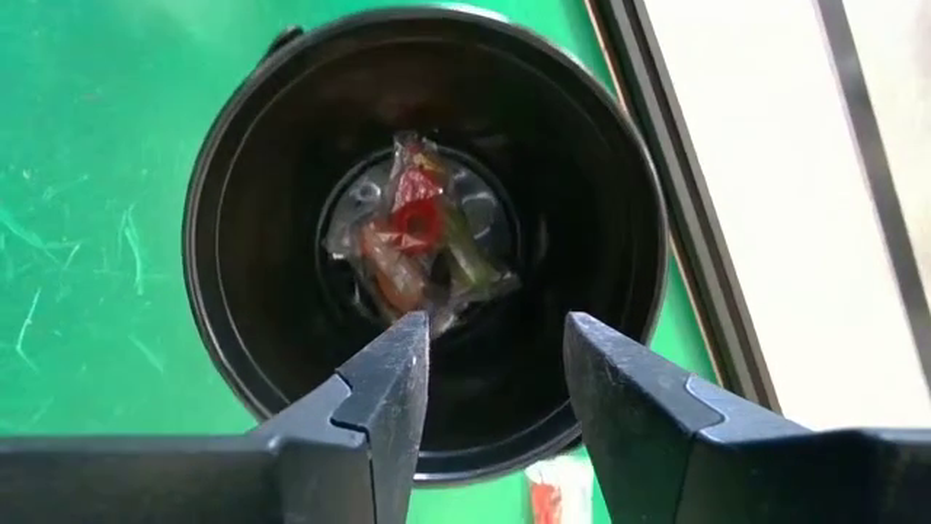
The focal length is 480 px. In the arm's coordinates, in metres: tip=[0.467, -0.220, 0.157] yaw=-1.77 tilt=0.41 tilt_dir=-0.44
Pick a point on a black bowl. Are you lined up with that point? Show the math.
Black bowl: pixel (438, 72)
Spot straight below the gripper: (458, 306)
Offset right in the image ≈ -0.014 m
Offset up in the image ≈ 0.088 m
Image right, in the arm's axes = (cos(yaw), sin(yaw)) = (cos(-1.77), sin(-1.77)) = (-0.198, -0.980)
Image up, in the arm's axes = (-sin(yaw), cos(yaw)) = (0.980, -0.198)
Move = offset right × image right + offset up × image up = -0.014 × (-0.198, -0.980) + 0.088 × (0.980, -0.198) = (0.089, -0.004) m
Target = tip + move = (0.467, -0.220) + (0.089, -0.004) = (0.556, -0.224) m
Distance to move = √(0.089² + (-0.004)²) = 0.089 m
Lined up (within 0.02 m)? 0.089 ≥ 0.02, so no
